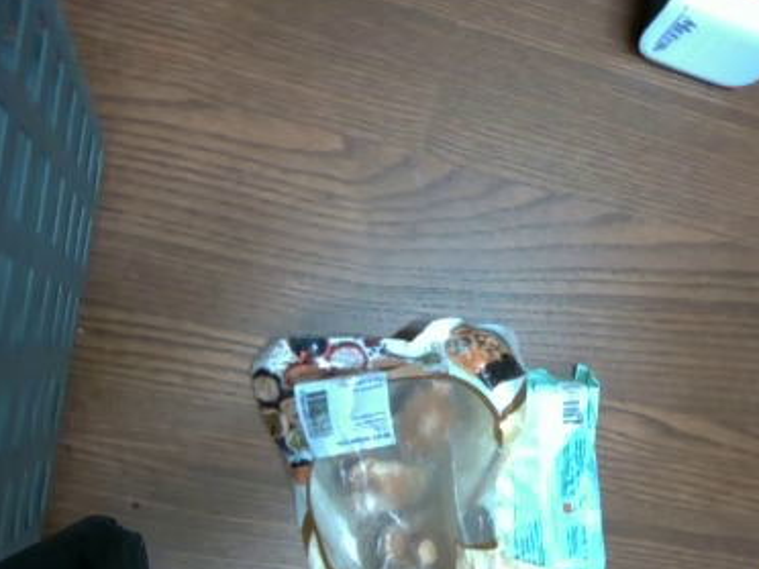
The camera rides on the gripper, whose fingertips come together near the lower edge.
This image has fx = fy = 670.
Question: how far r the fingers from the white barcode label at [341, 404]
Report lengths in m. Round it.
Answer: 0.25 m

